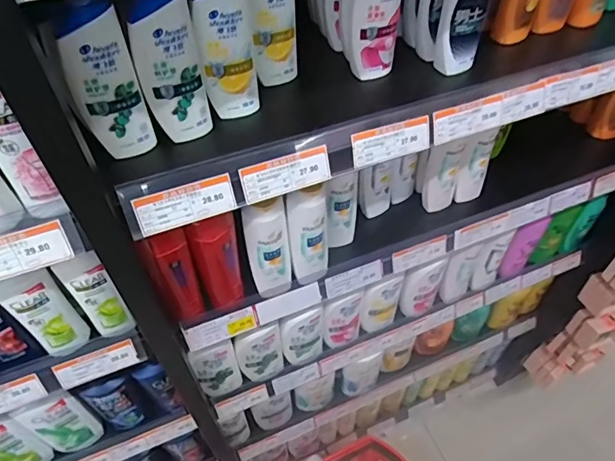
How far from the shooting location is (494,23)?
24.27 inches

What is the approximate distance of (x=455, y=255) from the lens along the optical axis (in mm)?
834

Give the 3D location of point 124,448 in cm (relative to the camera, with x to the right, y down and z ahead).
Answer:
(-31.4, 37.3, 80.8)

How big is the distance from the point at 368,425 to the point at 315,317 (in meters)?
0.778

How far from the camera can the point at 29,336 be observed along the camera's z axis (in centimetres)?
54.6

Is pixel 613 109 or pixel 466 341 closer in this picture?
pixel 613 109

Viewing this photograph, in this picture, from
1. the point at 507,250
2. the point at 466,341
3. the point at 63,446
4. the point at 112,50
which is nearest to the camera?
the point at 112,50

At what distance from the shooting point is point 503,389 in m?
1.923

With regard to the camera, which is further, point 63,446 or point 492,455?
point 492,455

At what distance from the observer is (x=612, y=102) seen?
834 mm

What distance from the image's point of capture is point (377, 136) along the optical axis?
0.510 meters

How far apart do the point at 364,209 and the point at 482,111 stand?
257 mm

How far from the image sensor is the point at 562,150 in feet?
3.063

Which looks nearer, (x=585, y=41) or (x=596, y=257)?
(x=585, y=41)

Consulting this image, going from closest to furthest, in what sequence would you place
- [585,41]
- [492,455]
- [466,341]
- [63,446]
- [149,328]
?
1. [149,328]
2. [585,41]
3. [63,446]
4. [466,341]
5. [492,455]

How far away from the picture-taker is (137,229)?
17.83 inches

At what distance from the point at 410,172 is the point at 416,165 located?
0.047ft

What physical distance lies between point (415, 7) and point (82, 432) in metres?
0.803

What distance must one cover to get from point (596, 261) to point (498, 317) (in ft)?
0.913

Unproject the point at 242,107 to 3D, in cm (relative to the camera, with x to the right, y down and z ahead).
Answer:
(-7.2, -13.7, 52.2)

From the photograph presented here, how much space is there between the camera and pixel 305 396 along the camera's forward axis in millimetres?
1080

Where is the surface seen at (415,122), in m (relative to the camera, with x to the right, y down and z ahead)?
(0.119, -0.119, 0.520)

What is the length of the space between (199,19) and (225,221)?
215mm
